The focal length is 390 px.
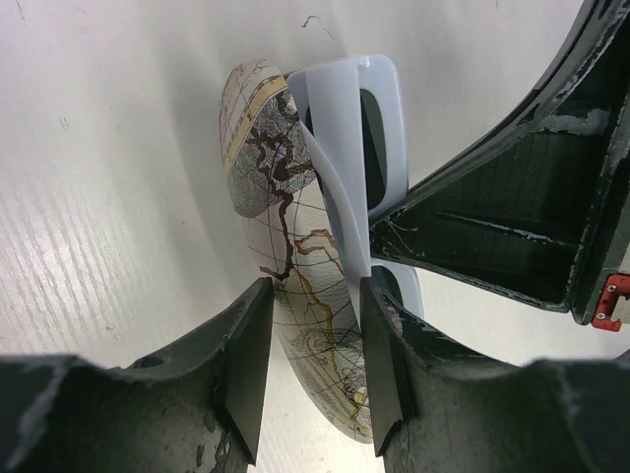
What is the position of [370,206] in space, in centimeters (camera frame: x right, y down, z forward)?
(2.0, -1.2, 15.9)

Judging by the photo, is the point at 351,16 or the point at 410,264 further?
the point at 351,16

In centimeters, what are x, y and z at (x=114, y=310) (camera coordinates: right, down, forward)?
(-9.4, 3.4, 17.3)

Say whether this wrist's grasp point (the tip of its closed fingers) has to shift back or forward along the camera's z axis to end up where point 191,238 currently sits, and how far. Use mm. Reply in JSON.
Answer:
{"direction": "forward", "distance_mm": 34}

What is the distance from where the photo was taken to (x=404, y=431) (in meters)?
0.071

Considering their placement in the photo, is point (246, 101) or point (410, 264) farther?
point (410, 264)

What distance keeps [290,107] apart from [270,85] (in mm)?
11

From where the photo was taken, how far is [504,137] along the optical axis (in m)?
0.125

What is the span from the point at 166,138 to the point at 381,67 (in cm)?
10.1

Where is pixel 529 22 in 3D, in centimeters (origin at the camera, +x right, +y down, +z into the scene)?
(13.9, -14.3, 25.4)

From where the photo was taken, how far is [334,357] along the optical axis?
139 millimetres

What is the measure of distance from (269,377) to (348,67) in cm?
15.9

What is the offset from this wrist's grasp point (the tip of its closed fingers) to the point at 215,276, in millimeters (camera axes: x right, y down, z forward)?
(-50, 1, 41)

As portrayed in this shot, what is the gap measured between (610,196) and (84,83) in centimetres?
19.7

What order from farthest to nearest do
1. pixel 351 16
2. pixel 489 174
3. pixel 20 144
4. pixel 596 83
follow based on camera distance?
pixel 351 16
pixel 20 144
pixel 489 174
pixel 596 83

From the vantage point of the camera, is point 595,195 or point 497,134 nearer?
point 595,195

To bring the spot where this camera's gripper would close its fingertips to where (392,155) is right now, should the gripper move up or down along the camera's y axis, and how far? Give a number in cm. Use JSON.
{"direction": "up", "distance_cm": 5.1}

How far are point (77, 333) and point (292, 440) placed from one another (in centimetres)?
12.7

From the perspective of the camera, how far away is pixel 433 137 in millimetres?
233

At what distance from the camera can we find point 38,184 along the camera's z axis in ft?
0.515

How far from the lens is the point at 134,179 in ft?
0.561

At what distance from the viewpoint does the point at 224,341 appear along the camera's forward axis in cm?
8.5

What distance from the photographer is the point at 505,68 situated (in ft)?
0.821

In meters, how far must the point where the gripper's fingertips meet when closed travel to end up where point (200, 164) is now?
0.083

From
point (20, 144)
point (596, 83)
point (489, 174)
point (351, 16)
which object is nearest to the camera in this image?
point (596, 83)

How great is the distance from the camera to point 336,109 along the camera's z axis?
0.132 metres

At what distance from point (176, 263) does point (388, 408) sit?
0.130m
